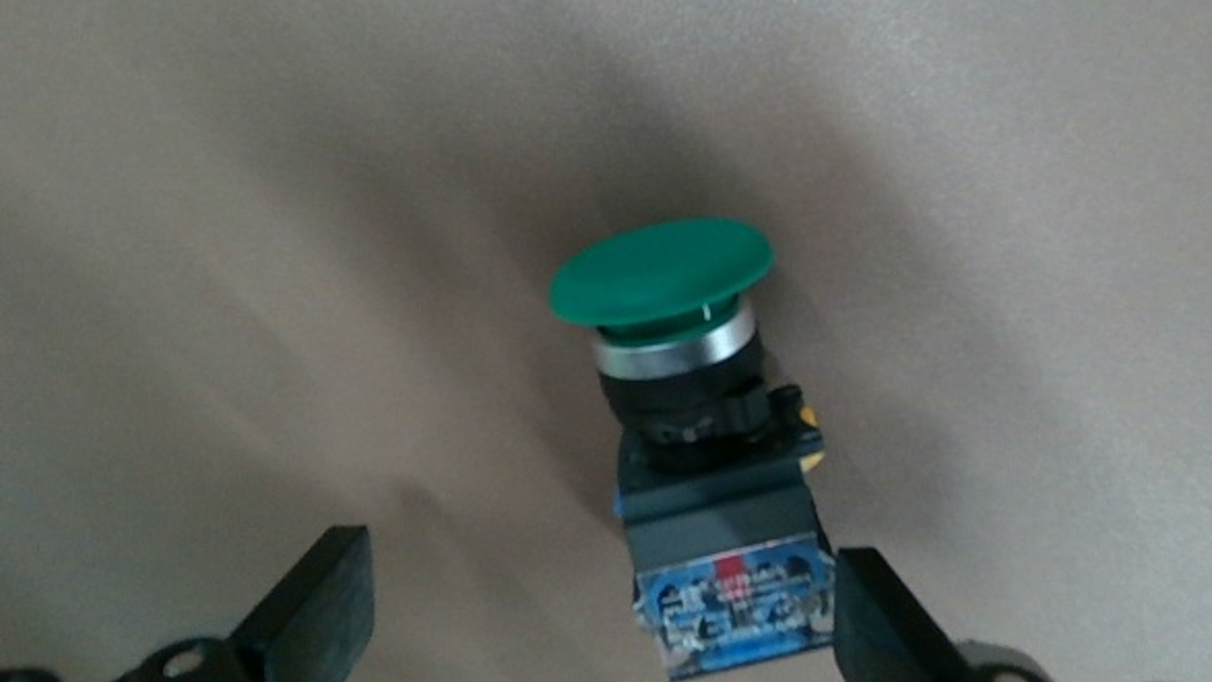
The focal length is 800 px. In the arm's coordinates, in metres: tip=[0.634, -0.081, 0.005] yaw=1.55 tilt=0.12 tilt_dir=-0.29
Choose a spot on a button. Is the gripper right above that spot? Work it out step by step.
Button: at (670, 360)
Spot straight below the gripper: (617, 526)
Gap right in the image ≈ 0.013 m
Gap up in the image ≈ 0.047 m
Image right, in the arm's axes = (cos(yaw), sin(yaw)) = (cos(1.55), sin(1.55)) = (0.021, 1.000)
Image up, in the arm's axes = (-sin(yaw), cos(yaw)) = (-1.000, 0.021)
Move = gap right * image right + gap up * image up = 0.013 * (0.021, 1.000) + 0.047 * (-1.000, 0.021) = (-0.047, 0.014) m
Goal = tip + move = (0.634, -0.081) + (-0.047, 0.014) = (0.587, -0.067) m
Distance to move = sqrt((-0.047)^2 + 0.014^2) = 0.049 m
Lined up (within 0.02 m)? 0.049 >= 0.02, so no
